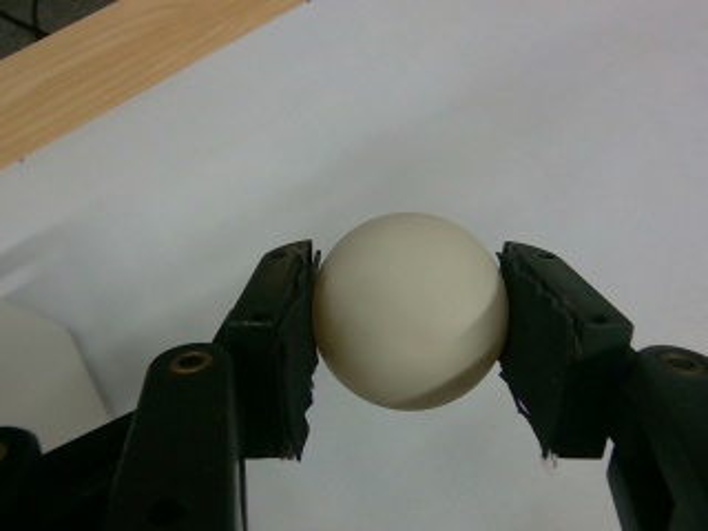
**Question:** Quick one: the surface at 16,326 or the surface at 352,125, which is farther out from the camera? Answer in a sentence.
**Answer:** Seen from the camera, of the surface at 352,125 and the surface at 16,326 the further one is the surface at 352,125.

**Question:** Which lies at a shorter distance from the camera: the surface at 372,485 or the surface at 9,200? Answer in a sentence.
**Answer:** Comparing how far the surface at 372,485 and the surface at 9,200 are from the camera, the nearer is the surface at 372,485.

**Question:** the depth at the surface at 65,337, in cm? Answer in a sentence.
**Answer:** The range from the camera to the surface at 65,337 is 23.4 centimetres.

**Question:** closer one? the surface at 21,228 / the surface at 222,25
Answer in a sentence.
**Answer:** The nearer to the camera, of the surface at 21,228 and the surface at 222,25, is the surface at 21,228.

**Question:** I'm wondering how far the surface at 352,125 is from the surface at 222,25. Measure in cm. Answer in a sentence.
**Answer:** A string stretched from the surface at 222,25 to the surface at 352,125 would measure 13.2 centimetres.

